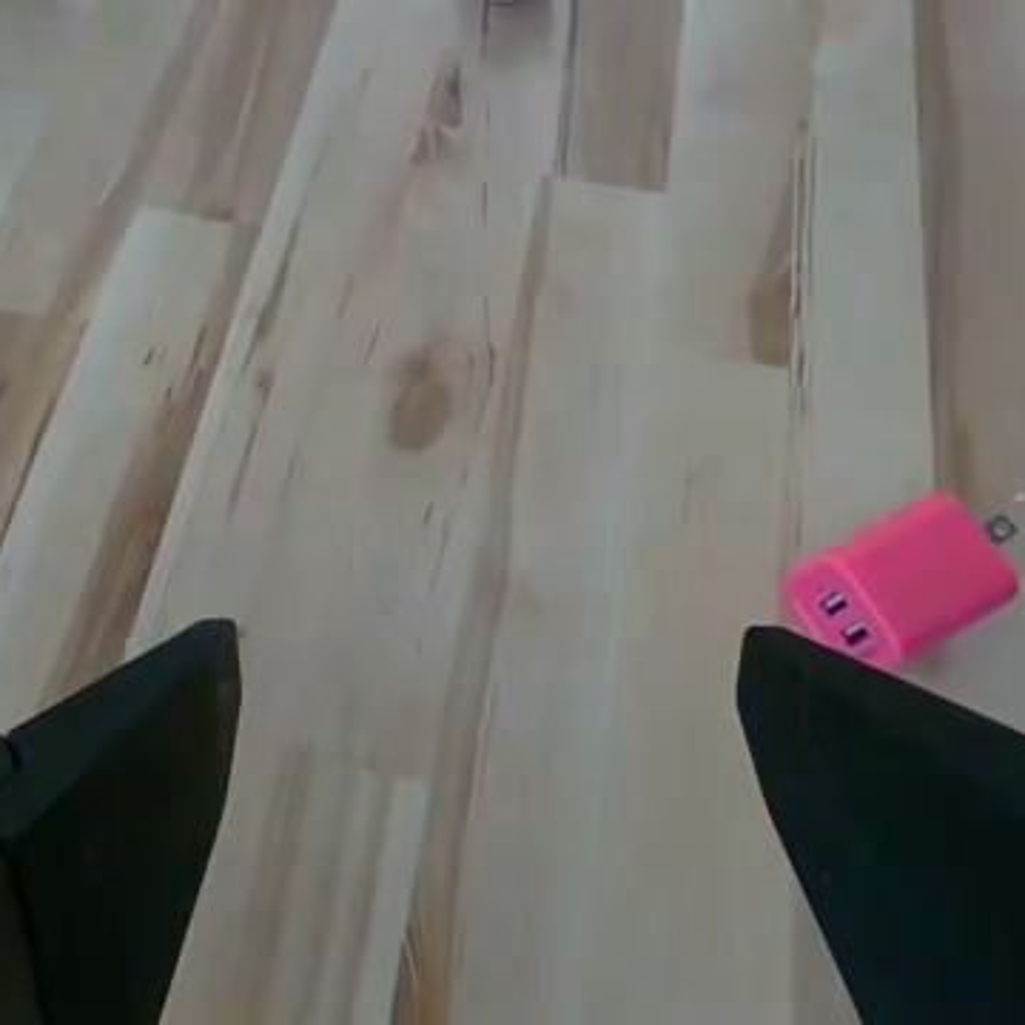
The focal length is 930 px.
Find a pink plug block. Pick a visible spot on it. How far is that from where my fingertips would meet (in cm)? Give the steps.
Where the fingertips would meet: pixel (490, 680), depth ≈ 11.0 cm
Pink plug block: pixel (903, 579), depth ≈ 22.7 cm
Forward = object depth - fingertip depth = 22.7 - 11.0 = 11.7 cm
Right of the fingertips ≈ 11.4 cm
Down from the fingertips ≈ -0.4 cm
Total distance = √(forward² + right² + down²) = √(11.7² + 11.4² + (-0.4)²) = 16.3 cm
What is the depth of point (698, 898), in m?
0.23
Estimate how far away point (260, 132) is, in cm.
32.6
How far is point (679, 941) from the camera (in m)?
0.22
